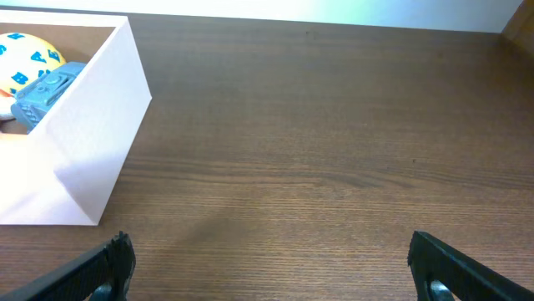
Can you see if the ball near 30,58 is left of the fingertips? Yep.
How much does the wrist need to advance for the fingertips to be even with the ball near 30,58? The ball near 30,58: 0.197 metres.
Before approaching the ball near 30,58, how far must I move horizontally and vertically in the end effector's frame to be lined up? Shift 0.226 metres left and 0.044 metres up.
